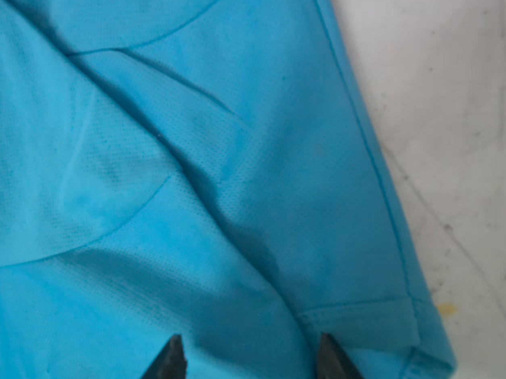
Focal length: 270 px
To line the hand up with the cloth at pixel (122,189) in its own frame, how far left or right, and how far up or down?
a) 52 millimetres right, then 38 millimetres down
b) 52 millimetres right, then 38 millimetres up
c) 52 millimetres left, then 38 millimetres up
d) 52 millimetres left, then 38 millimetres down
c
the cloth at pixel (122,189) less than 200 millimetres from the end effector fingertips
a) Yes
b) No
a
